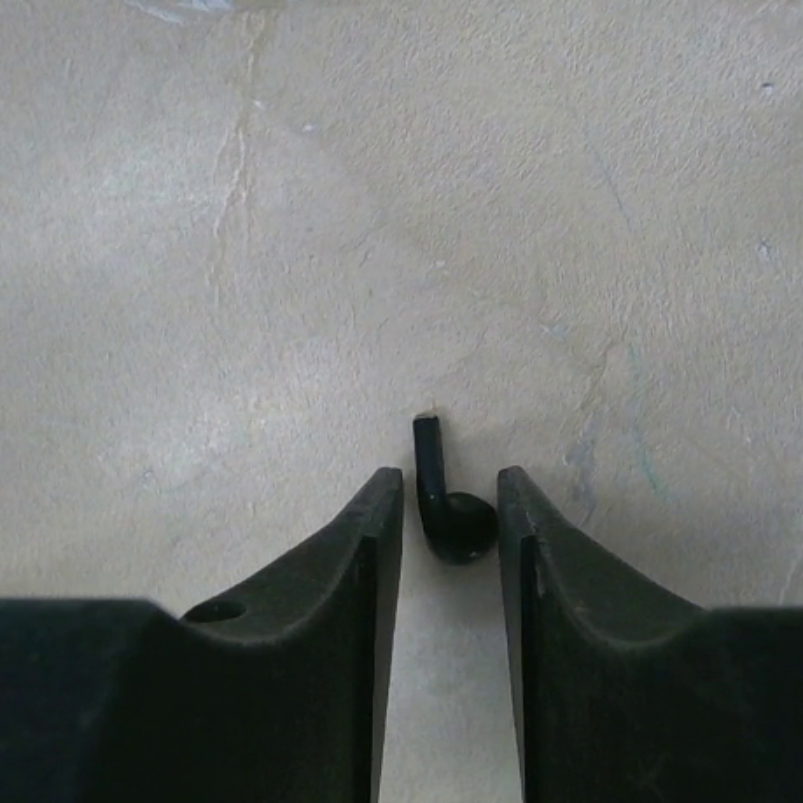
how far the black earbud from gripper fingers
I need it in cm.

0.9 centimeters

